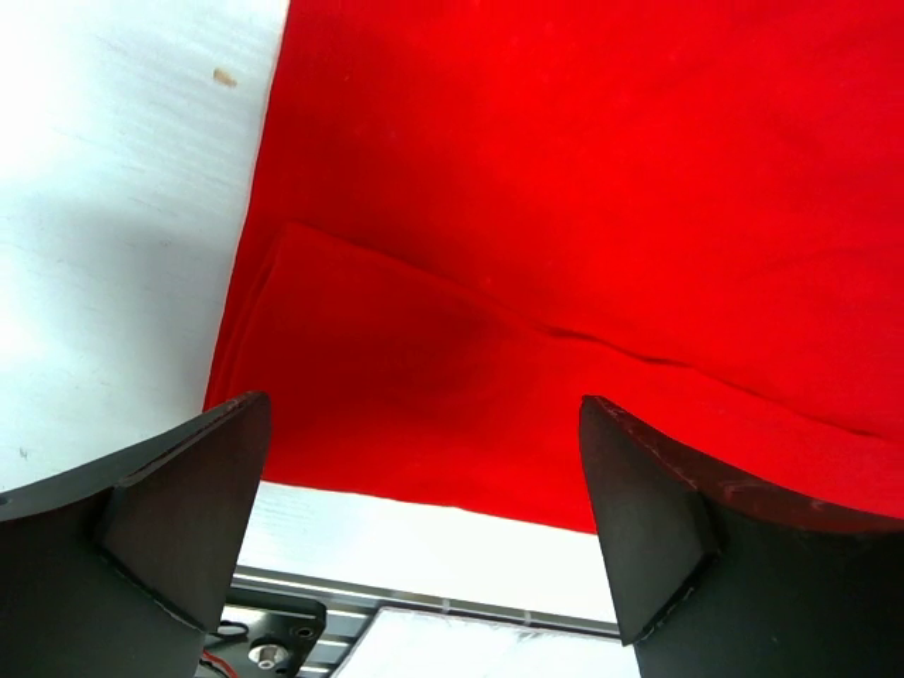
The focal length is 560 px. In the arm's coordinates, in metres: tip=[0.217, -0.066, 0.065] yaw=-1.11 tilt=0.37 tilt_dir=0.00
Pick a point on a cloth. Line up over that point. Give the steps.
Cloth: at (523, 208)
Spot straight below the gripper: (401, 308)
Offset right in the image ≈ 0.042 m
Offset up in the image ≈ 0.035 m
Image right, in the arm's axes = (cos(yaw), sin(yaw)) = (cos(-1.11), sin(-1.11)) = (0.445, -0.896)
Image up, in the arm's axes = (-sin(yaw), cos(yaw)) = (0.896, 0.445)
Move = offset right × image right + offset up × image up = 0.042 × (0.445, -0.896) + 0.035 × (0.896, 0.445) = (0.050, -0.022) m
New position = tip + move = (0.217, -0.066) + (0.050, -0.022) = (0.267, -0.088) m
Length of the move = √(0.050² + (-0.022)²) = 0.055 m
Lined up before moving (within 0.02 m)? 0.055 ≥ 0.02, so no
